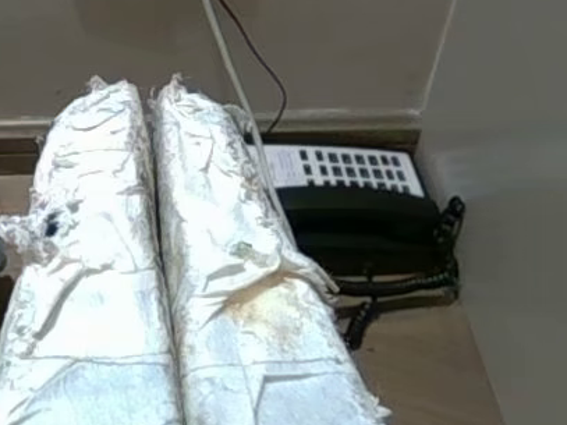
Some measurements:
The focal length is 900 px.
What distance separates the spot at x=539, y=126 from the spot at x=293, y=57, in millimetres? Answer: It's about 276 millimeters.
Tell me how far into the scene the spot at x=426, y=360 sits, measured from the camera. (Unit: millimetres) Answer: Roughly 917 millimeters.
How far back from the lens is the spot at x=336, y=99, in millimetres? Answer: The camera is 1023 millimeters from the spot at x=336, y=99.
